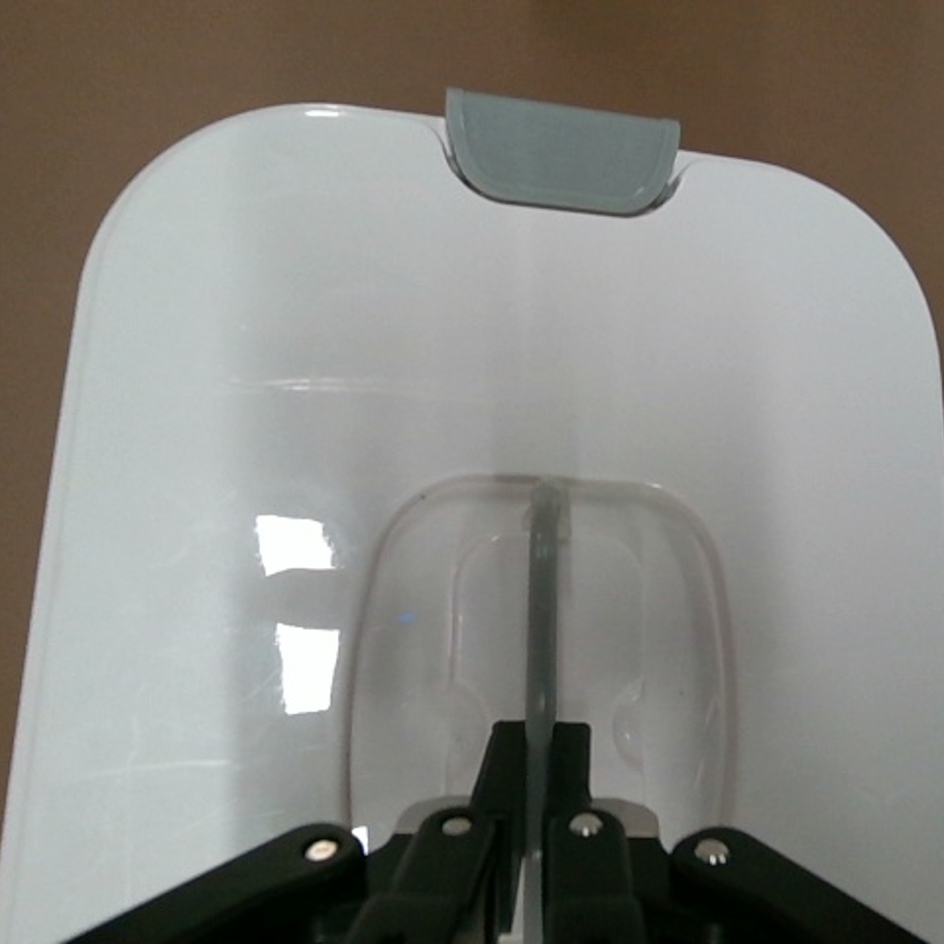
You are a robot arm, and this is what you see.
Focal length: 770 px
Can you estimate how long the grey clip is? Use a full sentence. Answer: Measured along its longest side, the grey clip is about 0.059 m.
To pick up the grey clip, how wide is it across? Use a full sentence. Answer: To grasp the grey clip, the gripper must open about 0.026 m.
